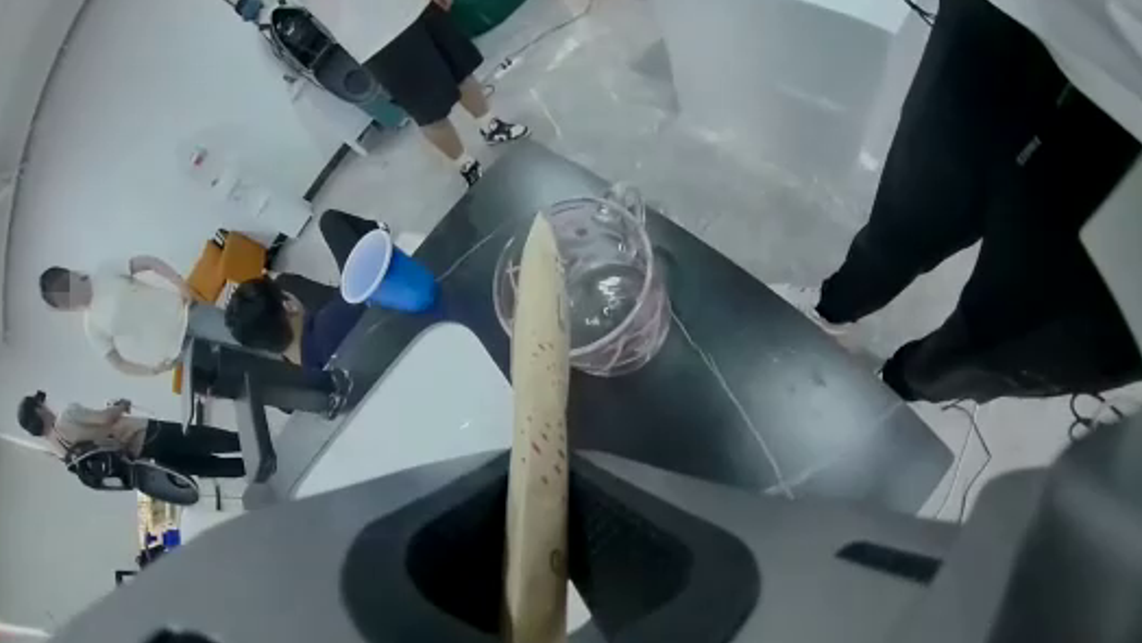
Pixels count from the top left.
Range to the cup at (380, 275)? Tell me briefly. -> In this image, the depth of the cup at (380, 275) is roughly 266 mm.
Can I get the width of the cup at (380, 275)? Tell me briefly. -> The cup at (380, 275) is approximately 56 mm in width.
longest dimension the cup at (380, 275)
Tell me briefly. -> The true length of the cup at (380, 275), not its pixel size, is 87 mm.
